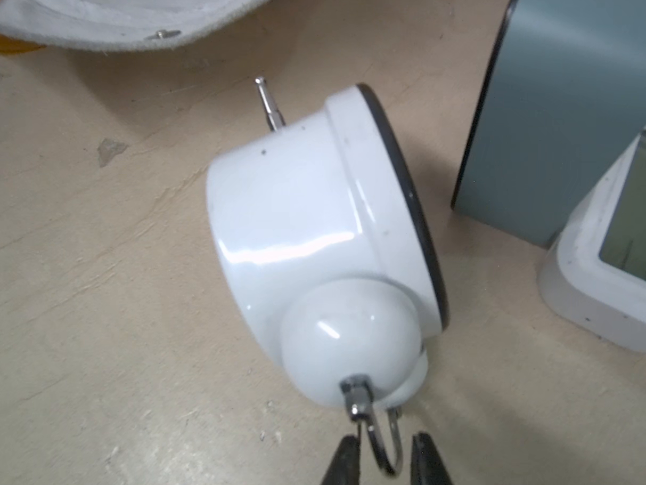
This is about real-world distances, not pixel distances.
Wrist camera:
A straight line from the spot at (290, 218) to the spot at (524, 281) would be 11.3 cm long.
Looking through the camera, the spot at (169, 329) is about 17.2 cm away.
The distance between the camera and the spot at (495, 429) comes out to 12.5 cm.
